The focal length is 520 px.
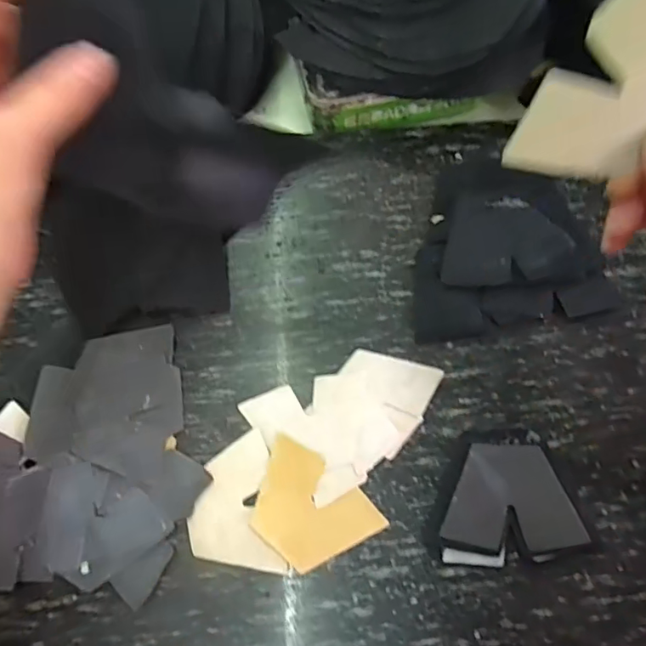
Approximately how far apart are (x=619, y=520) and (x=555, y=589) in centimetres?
5.7

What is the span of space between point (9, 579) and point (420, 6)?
17.63 inches

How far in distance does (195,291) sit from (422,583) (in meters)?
0.234

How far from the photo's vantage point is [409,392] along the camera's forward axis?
33.5 centimetres

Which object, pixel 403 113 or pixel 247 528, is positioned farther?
pixel 403 113

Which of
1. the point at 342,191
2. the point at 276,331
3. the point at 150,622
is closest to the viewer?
the point at 150,622

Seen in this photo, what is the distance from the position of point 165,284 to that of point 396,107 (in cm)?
23.5

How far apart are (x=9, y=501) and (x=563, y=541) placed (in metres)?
0.324

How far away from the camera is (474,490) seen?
1.006 ft

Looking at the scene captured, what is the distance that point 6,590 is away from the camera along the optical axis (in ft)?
0.983

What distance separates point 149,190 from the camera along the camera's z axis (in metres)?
0.265

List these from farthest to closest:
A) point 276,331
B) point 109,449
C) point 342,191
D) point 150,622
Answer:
point 342,191 → point 276,331 → point 109,449 → point 150,622

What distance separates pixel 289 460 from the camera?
32.3cm

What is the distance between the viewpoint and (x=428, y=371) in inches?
13.38

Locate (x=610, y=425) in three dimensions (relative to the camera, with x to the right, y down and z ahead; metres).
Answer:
(0.181, 0.065, 0.327)

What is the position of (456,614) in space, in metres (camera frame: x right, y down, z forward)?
(0.075, 0.163, 0.292)

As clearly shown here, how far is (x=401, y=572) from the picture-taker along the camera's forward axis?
0.986 feet

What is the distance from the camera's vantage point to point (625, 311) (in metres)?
0.356

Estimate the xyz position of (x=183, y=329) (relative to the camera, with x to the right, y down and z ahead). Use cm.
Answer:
(-9.6, 0.4, 35.9)

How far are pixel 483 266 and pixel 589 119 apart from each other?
0.162 m

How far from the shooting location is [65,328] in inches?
14.32

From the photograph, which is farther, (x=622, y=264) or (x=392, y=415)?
(x=622, y=264)

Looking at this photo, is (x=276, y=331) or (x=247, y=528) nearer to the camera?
(x=247, y=528)
